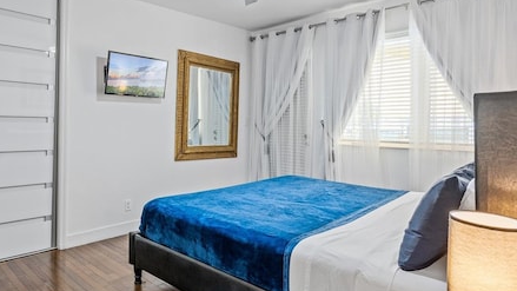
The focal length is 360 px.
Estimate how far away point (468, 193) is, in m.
1.62
